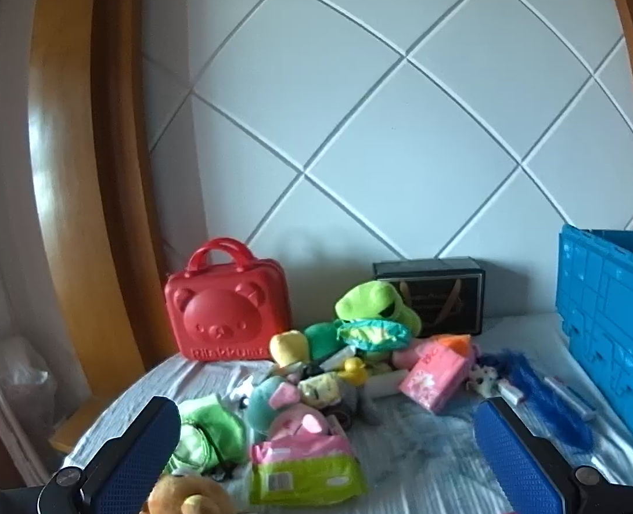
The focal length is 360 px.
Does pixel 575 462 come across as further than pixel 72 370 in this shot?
No

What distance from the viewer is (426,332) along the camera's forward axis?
853 millimetres

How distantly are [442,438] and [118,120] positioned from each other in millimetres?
1087

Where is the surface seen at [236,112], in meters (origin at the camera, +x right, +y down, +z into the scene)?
(-0.221, -0.403, 0.921)

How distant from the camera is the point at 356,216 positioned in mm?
954

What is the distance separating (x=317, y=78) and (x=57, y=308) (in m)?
1.257

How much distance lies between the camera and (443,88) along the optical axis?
0.837 meters

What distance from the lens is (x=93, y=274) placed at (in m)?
0.921

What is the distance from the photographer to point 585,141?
79.9cm

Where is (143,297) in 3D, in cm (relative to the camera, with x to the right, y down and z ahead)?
(-51.5, 11.0, 97.5)

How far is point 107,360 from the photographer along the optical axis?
99.7 cm

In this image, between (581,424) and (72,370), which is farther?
(72,370)

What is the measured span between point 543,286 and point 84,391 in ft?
5.756

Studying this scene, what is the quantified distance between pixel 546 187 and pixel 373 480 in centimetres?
88.3

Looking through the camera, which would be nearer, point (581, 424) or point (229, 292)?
point (581, 424)

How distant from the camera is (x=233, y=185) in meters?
0.974

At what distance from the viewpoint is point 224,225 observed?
1.006m
